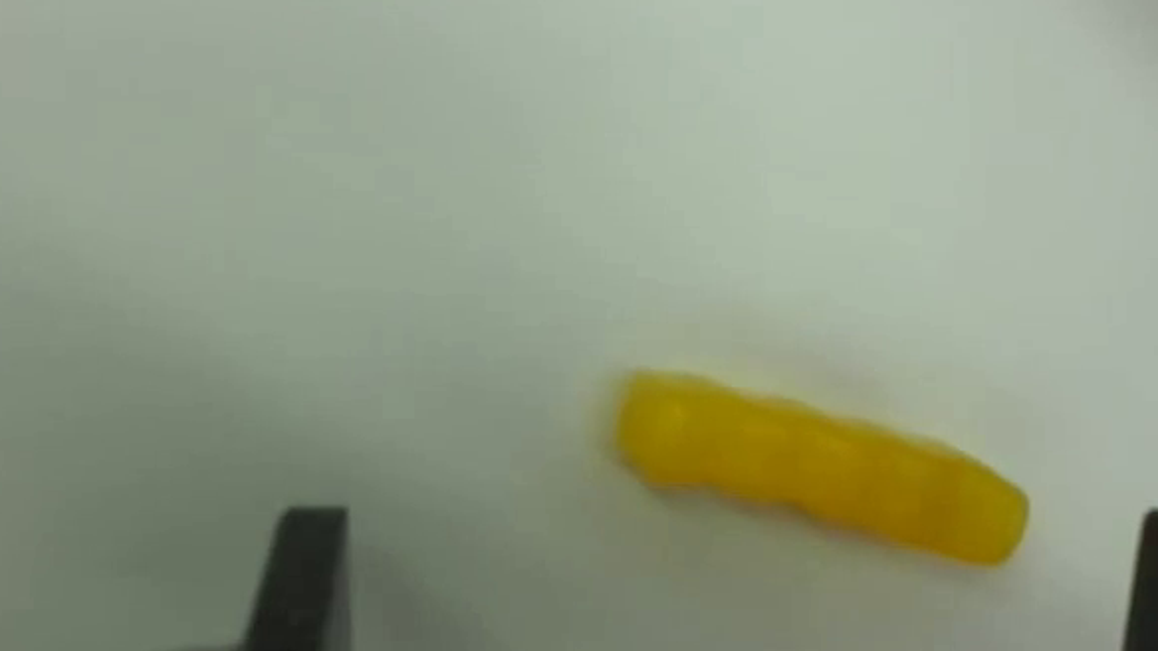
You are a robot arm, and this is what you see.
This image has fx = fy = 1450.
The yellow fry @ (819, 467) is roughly 13mm across.
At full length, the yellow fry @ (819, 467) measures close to 55mm.
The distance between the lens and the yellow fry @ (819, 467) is 181mm.
